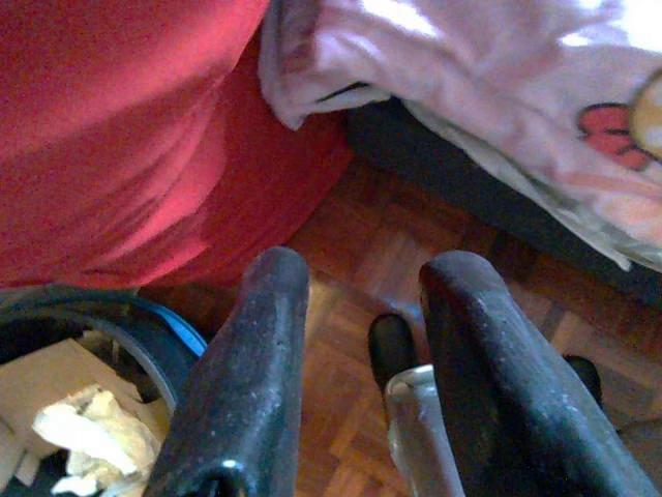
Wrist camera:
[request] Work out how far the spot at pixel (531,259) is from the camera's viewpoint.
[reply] Roughly 26.9 inches.
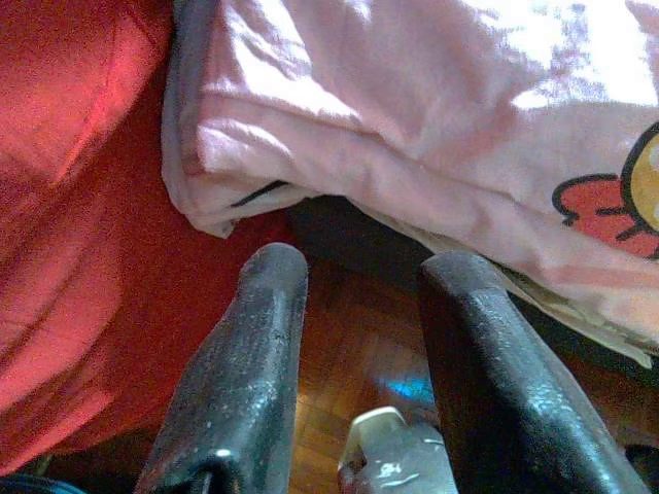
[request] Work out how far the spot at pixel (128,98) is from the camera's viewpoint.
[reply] Roughly 9.2 inches.
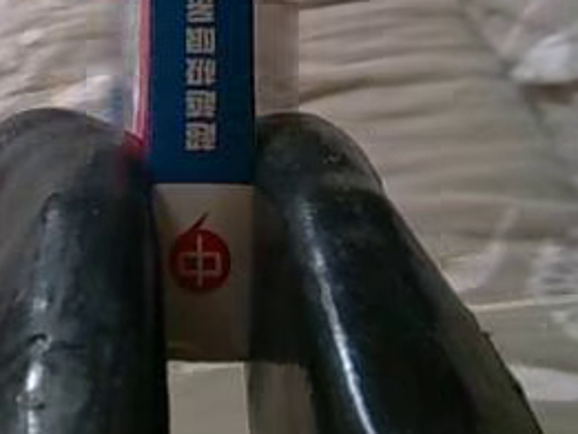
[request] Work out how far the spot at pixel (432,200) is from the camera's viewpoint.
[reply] Roughly 15.9 inches.
